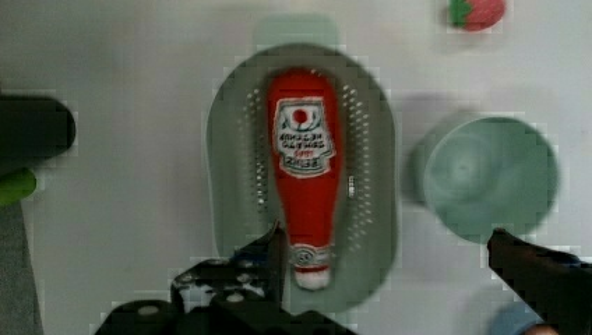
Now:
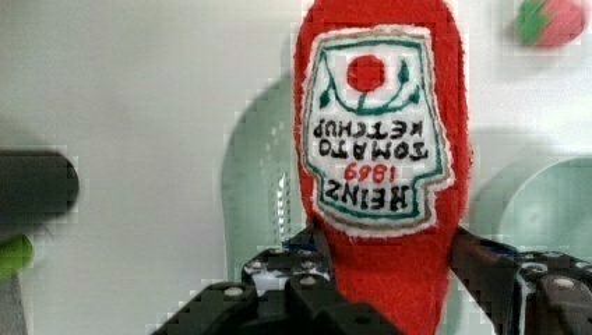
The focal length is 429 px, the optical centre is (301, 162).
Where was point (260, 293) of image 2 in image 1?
on the gripper
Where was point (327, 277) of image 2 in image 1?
on the gripper
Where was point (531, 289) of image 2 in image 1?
on the gripper
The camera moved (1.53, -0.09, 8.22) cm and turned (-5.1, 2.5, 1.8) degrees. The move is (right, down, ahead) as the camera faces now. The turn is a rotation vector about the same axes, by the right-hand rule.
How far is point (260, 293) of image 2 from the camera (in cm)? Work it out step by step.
Same point in image 1: it moves with the camera, so can't triangulate
Depth ≈ 11.2 cm
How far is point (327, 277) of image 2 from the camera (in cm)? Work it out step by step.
Same point in image 1: it moves with the camera, so can't triangulate
Depth ≈ 11.6 cm
